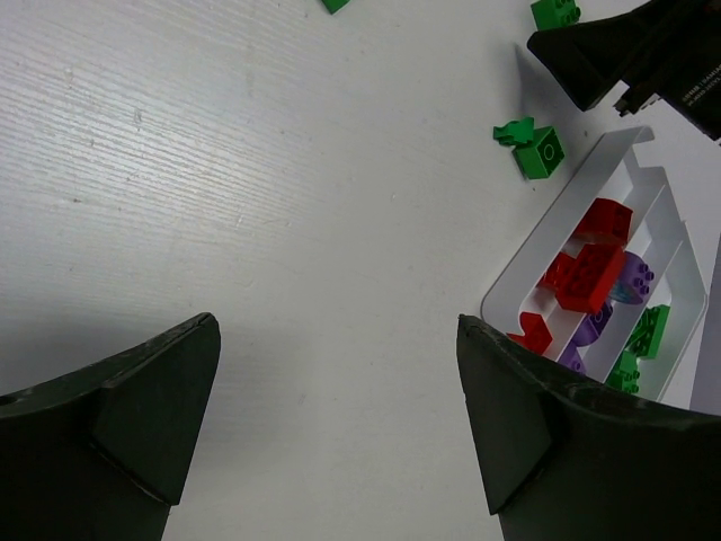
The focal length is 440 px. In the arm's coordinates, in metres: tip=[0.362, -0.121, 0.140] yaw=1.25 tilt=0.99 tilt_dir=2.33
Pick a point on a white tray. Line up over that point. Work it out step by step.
White tray: at (612, 157)
Going straight down, the gripper lands at: (217, 293)
Error right in the image ≈ 0.365 m
Error up in the image ≈ 0.113 m
Image right, in the arm's axes = (cos(yaw), sin(yaw)) = (cos(1.25), sin(1.25)) = (0.315, 0.949)
Image up, in the arm's axes = (-sin(yaw), cos(yaw)) = (-0.949, 0.315)
Move = error right × image right + error up × image up = 0.365 × (0.315, 0.949) + 0.113 × (-0.949, 0.315) = (0.008, 0.382) m
Target = tip + move = (0.362, -0.121) + (0.008, 0.382) = (0.370, 0.261) m
Length of the move = √(0.008² + 0.382²) = 0.382 m
Lined up before moving (within 0.02 m)? 0.382 ≥ 0.02, so no
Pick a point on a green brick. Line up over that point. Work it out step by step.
Green brick: at (539, 157)
Going straight down, the gripper lands at: (217, 293)
Error right in the image ≈ 0.255 m
Error up in the image ≈ 0.101 m
Image right, in the arm's axes = (cos(yaw), sin(yaw)) = (cos(1.25), sin(1.25)) = (0.315, 0.949)
Image up, in the arm's axes = (-sin(yaw), cos(yaw)) = (-0.949, 0.315)
Move = error right × image right + error up × image up = 0.255 × (0.315, 0.949) + 0.101 × (-0.949, 0.315) = (-0.016, 0.274) m
Target = tip + move = (0.362, -0.121) + (-0.016, 0.274) = (0.346, 0.153) m
Length of the move = √((-0.016)² + 0.274²) = 0.274 m
Lined up before moving (within 0.02 m)? 0.274 ≥ 0.02, so no
